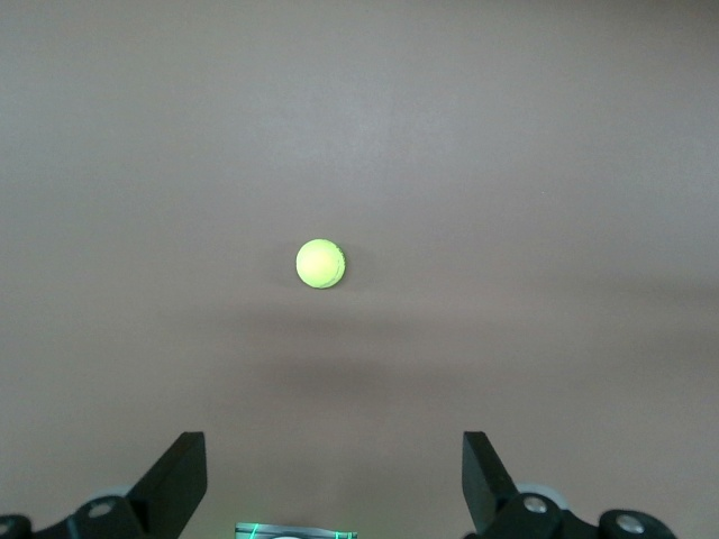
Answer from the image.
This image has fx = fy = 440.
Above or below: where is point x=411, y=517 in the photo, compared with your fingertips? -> below
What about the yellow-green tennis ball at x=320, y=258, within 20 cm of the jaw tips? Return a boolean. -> false
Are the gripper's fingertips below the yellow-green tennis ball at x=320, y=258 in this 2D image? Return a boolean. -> true
